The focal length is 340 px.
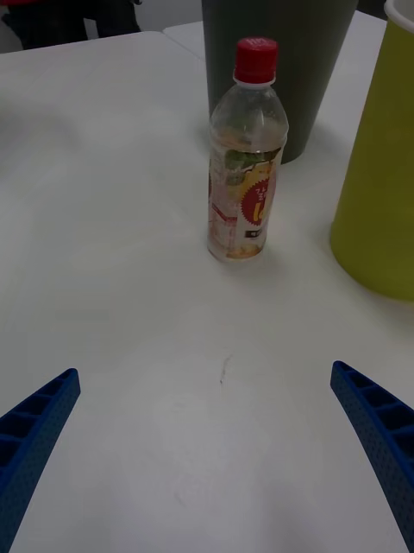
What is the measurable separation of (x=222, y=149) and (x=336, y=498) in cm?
28.4

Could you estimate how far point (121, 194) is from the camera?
45.8 centimetres

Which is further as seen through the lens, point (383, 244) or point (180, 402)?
point (383, 244)

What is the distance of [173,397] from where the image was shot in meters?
0.285

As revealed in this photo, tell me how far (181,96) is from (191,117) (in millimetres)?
89

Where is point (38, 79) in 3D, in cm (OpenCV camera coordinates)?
(-33.7, -40.6, 68.2)

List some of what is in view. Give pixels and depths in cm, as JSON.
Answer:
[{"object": "gray bin", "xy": [302, 73], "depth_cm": 40.5}, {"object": "green bin", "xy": [379, 173], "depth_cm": 29.2}, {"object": "bottle", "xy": [246, 155], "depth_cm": 28.1}]

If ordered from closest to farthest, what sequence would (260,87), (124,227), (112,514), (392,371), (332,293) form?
(112,514) < (260,87) < (392,371) < (332,293) < (124,227)

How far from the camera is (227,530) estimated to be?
0.748 ft

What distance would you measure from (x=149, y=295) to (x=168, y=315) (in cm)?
3.3

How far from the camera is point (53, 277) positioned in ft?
1.187

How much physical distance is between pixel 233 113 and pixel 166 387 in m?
0.233

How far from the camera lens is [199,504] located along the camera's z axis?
0.237m

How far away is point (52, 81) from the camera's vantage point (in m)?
0.680

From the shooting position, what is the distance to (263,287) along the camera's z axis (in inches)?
14.48

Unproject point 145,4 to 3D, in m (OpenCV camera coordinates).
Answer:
(-0.279, -1.316, 1.605)

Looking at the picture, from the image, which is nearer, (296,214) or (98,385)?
(98,385)

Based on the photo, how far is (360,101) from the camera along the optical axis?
646 mm
